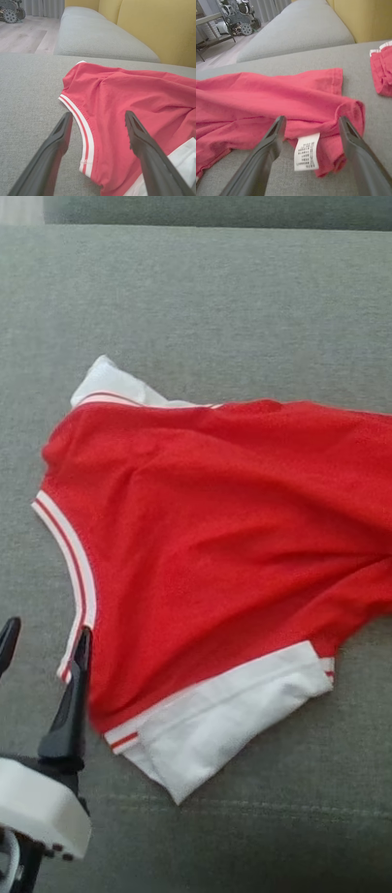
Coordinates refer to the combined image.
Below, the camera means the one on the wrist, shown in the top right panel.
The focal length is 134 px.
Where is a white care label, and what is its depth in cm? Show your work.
Pixel: (306, 150)
Endpoints: (305, 170), (307, 136)
Span in pixels = √((307 - 305)² + (170 - 136)²) = 34 px
Actual span ≈ 2.9 cm
Distance = focal length · actual span / span in pixels = 134 · 2.9 / 34 = 11.4 cm
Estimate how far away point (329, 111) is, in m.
0.143
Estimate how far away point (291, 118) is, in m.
0.142
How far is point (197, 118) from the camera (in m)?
0.189
